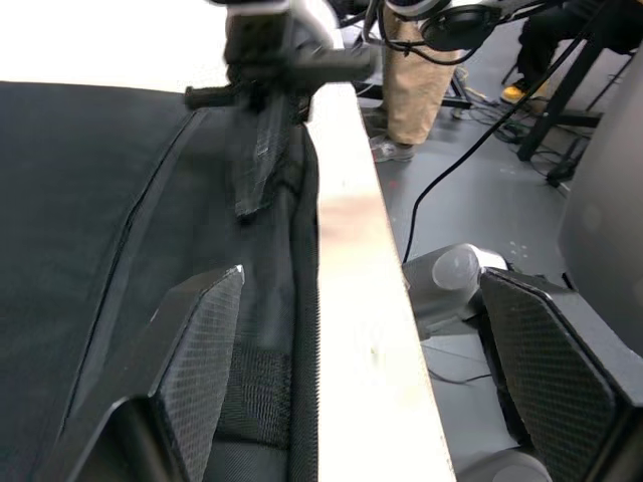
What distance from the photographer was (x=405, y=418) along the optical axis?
20.4 cm

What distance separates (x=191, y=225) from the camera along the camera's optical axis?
22.6cm

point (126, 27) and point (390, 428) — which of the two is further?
point (126, 27)

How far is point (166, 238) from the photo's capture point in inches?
8.67

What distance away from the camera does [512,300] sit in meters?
0.085

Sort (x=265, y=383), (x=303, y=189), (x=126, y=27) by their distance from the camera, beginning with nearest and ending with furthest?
(x=265, y=383)
(x=303, y=189)
(x=126, y=27)

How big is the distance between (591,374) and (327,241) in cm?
22.3

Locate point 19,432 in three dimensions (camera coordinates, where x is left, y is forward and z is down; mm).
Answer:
(122, 156, 77)

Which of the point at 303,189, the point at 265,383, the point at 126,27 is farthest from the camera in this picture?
the point at 126,27

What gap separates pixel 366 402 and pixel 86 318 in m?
0.145

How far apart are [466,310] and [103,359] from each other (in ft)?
1.308

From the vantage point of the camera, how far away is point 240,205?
0.211 metres

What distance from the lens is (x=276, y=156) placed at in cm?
22.0

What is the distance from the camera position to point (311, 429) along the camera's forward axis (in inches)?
6.51

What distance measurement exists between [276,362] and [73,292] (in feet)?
0.356

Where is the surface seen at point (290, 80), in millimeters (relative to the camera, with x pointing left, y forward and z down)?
(19, 222, -89)

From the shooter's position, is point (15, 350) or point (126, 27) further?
point (126, 27)

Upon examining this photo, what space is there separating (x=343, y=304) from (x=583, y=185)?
0.218m

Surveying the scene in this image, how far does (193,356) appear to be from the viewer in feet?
0.222

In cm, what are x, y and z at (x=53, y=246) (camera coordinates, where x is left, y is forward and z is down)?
(14.8, 21.3, 0.4)

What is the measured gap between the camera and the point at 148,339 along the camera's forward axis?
0.065 meters

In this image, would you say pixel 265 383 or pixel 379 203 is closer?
pixel 265 383

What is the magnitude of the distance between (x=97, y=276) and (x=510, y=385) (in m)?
0.196
